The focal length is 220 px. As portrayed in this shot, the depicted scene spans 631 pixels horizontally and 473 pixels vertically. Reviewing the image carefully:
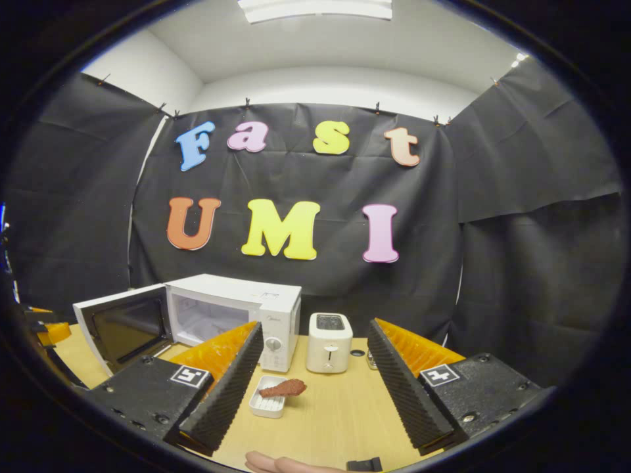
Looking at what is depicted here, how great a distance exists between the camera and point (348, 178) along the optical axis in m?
1.002

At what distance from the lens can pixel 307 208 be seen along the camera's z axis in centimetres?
99.2

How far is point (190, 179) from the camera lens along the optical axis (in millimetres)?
971

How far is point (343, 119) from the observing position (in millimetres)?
1048

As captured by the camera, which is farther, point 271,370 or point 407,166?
point 407,166

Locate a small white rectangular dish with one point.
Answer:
(265, 406)

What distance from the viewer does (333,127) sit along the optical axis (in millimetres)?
1037

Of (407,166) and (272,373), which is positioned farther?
(407,166)

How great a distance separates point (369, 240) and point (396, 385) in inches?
35.50

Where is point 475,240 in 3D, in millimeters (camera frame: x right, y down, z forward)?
(757, 14, 788)

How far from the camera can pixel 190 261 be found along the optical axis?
37.10 inches

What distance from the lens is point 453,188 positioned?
941 mm

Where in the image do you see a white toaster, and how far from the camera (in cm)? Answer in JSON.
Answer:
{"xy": [329, 353], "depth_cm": 50.8}

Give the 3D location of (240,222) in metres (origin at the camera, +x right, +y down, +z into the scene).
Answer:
(-0.367, -0.080, 0.985)

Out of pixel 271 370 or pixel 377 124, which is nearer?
pixel 271 370

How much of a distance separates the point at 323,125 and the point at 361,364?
4.225ft

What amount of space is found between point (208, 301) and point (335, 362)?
423 millimetres

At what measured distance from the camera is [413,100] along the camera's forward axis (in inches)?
46.01

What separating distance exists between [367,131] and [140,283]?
1637 mm
